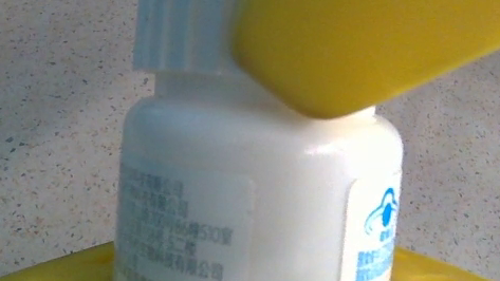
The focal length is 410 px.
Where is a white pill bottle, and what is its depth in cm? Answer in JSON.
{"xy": [257, 207], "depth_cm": 5.4}
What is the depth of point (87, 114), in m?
0.30
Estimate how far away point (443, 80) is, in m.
0.42
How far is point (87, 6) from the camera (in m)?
0.38
